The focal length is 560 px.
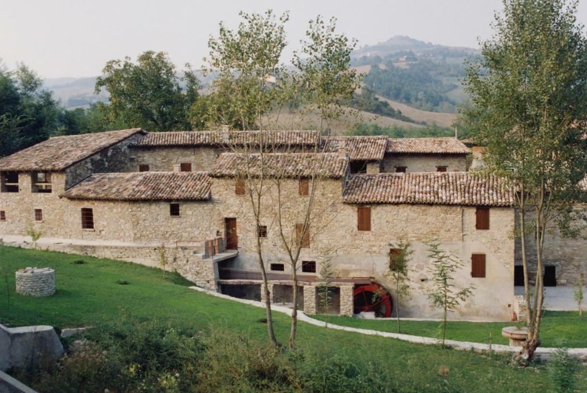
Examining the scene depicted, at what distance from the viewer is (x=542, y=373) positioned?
15.8m

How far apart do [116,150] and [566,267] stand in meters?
25.2

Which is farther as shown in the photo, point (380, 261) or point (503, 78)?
point (380, 261)

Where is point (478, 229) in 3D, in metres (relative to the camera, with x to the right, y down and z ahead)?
(7.90, 1.41, 23.95)

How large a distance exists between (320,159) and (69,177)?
13.5 m

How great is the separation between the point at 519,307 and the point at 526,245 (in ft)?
16.0

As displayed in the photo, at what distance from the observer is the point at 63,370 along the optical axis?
11827 mm

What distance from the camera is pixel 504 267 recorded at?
23831 mm

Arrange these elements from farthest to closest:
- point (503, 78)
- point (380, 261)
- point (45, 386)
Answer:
1. point (380, 261)
2. point (503, 78)
3. point (45, 386)

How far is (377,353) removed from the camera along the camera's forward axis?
14.2 metres

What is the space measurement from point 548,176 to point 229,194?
1458 centimetres

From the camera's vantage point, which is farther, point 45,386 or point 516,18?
point 516,18

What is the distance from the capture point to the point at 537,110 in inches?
655

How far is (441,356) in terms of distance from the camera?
54.4ft

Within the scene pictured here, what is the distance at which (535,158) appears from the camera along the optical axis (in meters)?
16.6

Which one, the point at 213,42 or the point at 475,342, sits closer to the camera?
the point at 213,42

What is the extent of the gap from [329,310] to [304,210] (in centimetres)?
500

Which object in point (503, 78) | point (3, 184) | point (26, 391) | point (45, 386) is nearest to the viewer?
point (26, 391)

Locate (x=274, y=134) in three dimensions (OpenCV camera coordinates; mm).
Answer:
(-570, -1807, 16295)

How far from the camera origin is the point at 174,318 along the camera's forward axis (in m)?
17.1

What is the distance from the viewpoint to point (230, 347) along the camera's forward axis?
12.3 m

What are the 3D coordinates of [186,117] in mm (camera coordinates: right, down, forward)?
(-8984, -6584, 46448)

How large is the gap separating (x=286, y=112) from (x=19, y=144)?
3013 cm
